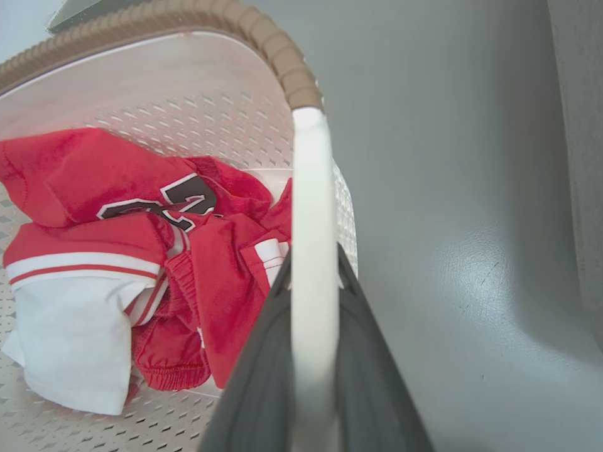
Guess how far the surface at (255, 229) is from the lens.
21.2 cm
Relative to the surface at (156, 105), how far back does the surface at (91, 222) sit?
3.4 cm
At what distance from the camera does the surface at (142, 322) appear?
21.2 cm
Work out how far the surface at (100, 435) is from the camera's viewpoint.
19.1 cm
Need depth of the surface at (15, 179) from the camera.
20.3 cm
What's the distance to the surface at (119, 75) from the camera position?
15.4 cm
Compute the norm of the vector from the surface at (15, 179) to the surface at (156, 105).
12.2 cm
